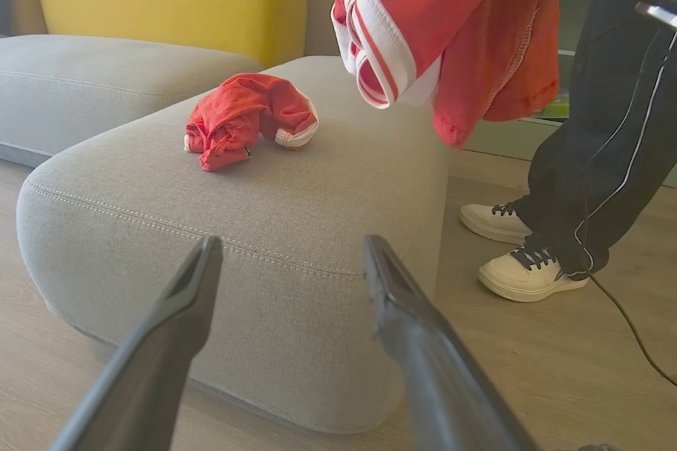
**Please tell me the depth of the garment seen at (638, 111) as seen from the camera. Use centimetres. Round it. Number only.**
59

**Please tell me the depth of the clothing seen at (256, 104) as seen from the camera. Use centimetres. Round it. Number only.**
45

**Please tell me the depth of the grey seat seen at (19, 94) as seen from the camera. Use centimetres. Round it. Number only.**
99

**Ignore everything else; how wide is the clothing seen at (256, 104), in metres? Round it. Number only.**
0.09

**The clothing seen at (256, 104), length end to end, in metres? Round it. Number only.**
0.17

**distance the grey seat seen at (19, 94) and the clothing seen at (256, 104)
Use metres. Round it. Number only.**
0.93

